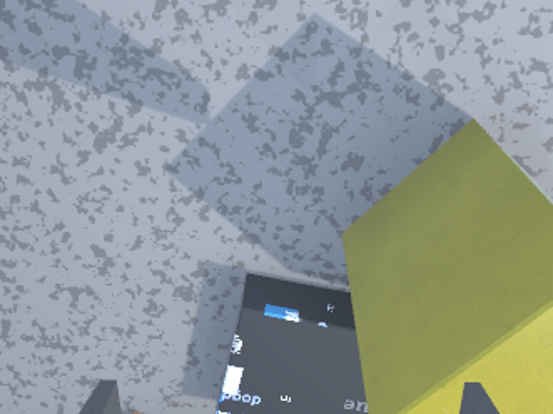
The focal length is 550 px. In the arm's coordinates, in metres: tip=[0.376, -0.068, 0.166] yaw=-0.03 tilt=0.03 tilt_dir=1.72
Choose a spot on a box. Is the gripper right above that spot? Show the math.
Box: pixel (512, 328)
Going straight down, the gripper lands at: (292, 190)
Error right in the picture ≈ 0.050 m
Error up in the picture ≈ 0.013 m (as if seen from straight overhead; perspective puts the point's pixel below the landing spot)
Picture right, in the arm's axes = (cos(yaw), sin(yaw)) = (cos(-0.03), sin(-0.03)) = (1.000, -0.030)
Picture up, in the arm's axes = (-sin(yaw), cos(yaw)) = (0.030, 1.000)
Move = error right × picture right + error up × picture up = 0.050 × (1.000, -0.030) + 0.013 × (0.030, 1.000) = (0.050, 0.011) m
New position = tip + move = (0.376, -0.068) + (0.050, 0.011) = (0.426, -0.057) m
Length of the move = √(0.050² + 0.011²) = 0.051 m
Lined up (within 0.02 m)? 0.051 ≥ 0.02, so no
